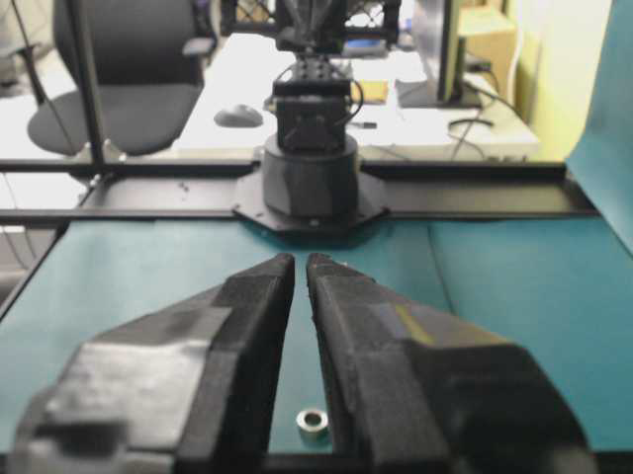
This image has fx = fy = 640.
**Does the gap between the lens and the surface at (176, 126) exceed 3 meters? Reply YES or NO.**
NO

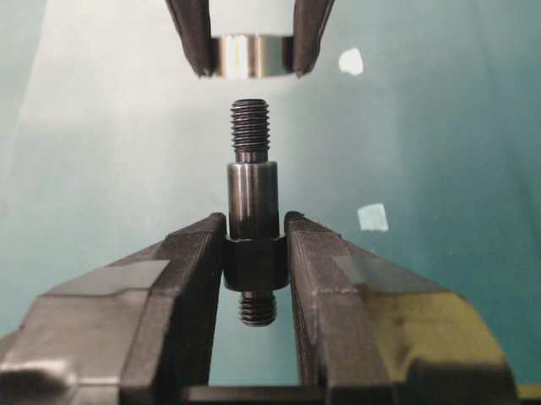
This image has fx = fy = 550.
**Does the gap between the lens and the surface at (494, 147) exceed 0.2 meters? Reply YES or NO.**
YES

